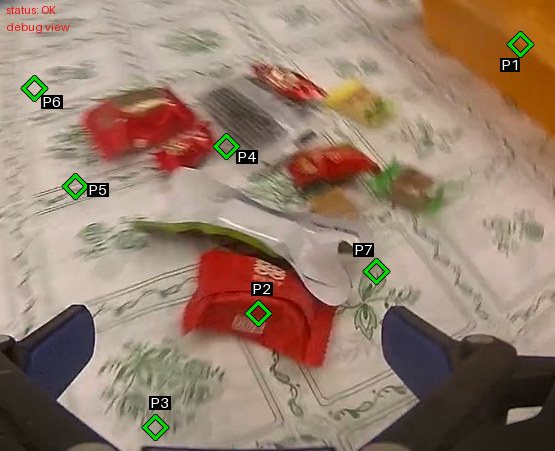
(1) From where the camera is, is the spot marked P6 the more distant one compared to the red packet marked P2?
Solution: Yes.
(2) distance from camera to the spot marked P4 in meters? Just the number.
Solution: 0.306
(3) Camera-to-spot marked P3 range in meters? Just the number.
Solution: 0.195
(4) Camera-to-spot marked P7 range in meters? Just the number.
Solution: 0.249
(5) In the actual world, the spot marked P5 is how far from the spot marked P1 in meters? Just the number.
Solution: 0.293
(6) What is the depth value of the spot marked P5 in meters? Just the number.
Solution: 0.283
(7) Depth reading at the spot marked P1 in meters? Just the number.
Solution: 0.281
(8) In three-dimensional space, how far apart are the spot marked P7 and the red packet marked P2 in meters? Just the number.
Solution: 0.069
